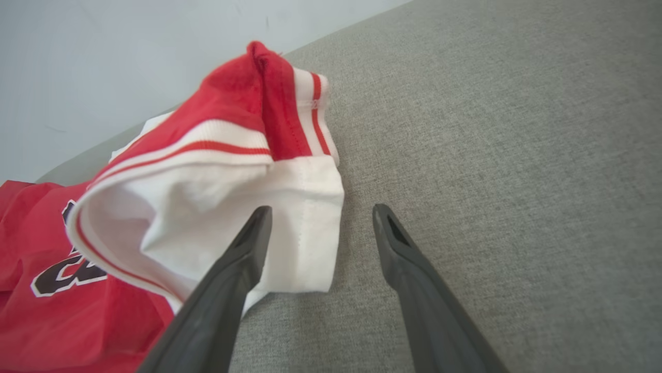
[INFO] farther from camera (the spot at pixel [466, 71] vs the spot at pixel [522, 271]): the spot at pixel [466, 71]
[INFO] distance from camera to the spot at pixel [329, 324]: 102mm
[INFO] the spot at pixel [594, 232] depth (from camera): 92mm
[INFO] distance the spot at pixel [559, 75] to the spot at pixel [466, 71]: 49mm
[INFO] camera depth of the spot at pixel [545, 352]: 81mm
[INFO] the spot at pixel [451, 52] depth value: 174mm
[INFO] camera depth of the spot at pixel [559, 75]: 136mm
